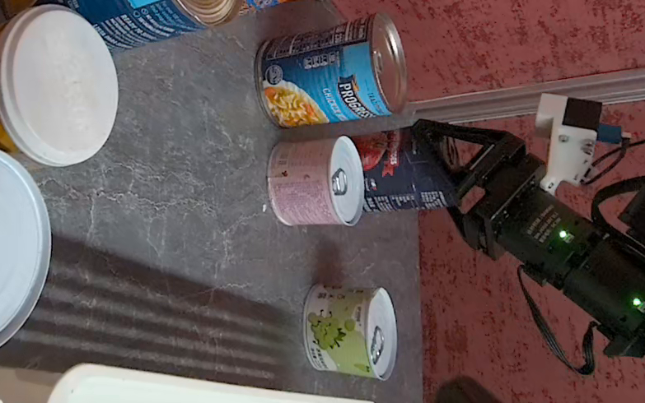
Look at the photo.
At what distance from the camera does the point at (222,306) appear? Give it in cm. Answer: 45.0 centimetres
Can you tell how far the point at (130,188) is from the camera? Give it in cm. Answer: 35.6 centimetres
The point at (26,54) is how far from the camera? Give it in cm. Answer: 19.8 centimetres
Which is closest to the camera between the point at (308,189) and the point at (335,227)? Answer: the point at (308,189)
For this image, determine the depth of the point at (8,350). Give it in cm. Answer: 27.0 centimetres
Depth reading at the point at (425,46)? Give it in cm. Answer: 86.3 centimetres
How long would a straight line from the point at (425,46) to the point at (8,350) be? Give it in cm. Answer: 72.6 centimetres
